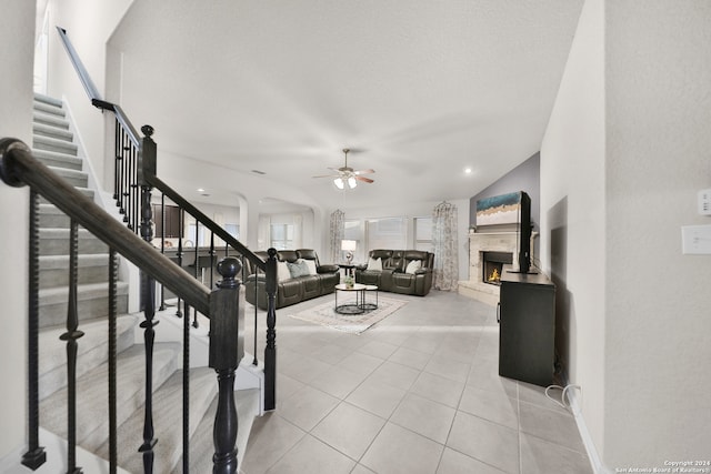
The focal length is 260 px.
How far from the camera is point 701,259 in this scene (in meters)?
1.23

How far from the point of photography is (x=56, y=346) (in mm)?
1155

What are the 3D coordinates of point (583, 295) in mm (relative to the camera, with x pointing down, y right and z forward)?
(390, 1511, 1732)

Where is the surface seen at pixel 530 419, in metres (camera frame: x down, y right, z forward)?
(1.25, 1.20, 1.80)

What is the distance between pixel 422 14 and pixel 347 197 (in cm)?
547

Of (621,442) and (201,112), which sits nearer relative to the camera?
(621,442)

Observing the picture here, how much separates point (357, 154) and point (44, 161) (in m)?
3.57

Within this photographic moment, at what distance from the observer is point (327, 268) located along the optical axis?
20.0ft

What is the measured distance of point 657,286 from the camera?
128 cm

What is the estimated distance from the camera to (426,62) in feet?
7.43

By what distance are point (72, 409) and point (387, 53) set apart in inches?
106

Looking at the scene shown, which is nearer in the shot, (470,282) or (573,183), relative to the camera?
(573,183)

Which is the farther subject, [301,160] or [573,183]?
[301,160]

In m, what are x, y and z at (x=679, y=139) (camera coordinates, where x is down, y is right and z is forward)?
(-0.47, 1.55, 1.25)

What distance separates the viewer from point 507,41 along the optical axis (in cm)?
202

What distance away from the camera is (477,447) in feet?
5.09

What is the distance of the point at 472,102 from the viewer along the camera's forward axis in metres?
2.84

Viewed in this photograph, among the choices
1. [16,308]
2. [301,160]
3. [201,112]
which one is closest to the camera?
[16,308]

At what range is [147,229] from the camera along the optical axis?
164 cm

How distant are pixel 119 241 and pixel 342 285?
4.09 metres

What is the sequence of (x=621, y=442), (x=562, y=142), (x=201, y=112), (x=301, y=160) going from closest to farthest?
(x=621, y=442), (x=562, y=142), (x=201, y=112), (x=301, y=160)

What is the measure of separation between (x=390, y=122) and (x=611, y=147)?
238 cm

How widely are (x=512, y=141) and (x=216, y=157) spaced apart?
481cm
